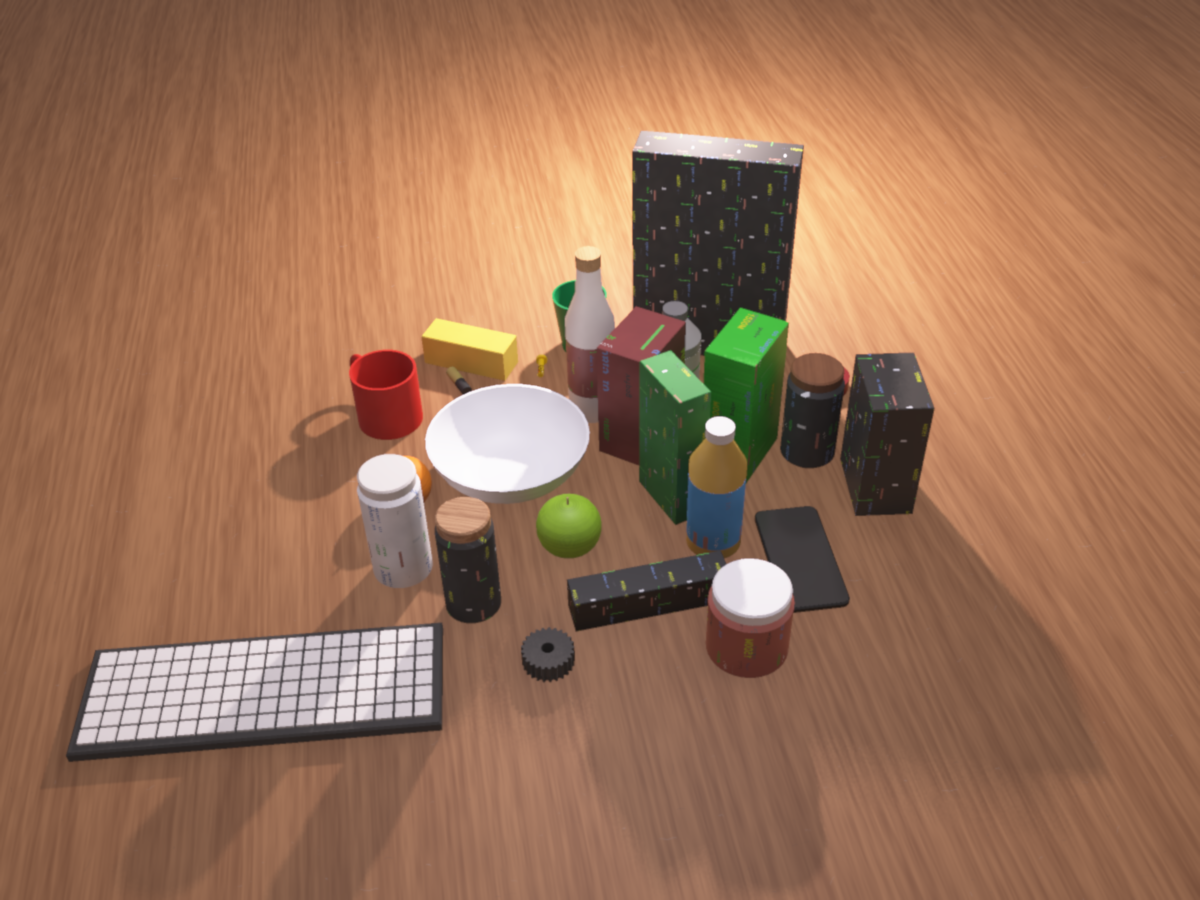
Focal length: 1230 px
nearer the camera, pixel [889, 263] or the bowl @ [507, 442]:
The bowl @ [507, 442].
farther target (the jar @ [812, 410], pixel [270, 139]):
Pixel [270, 139].
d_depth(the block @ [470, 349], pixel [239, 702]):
38 cm.
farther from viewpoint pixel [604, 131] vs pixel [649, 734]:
Pixel [604, 131].
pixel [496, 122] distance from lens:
217 cm.
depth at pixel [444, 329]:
163 cm.
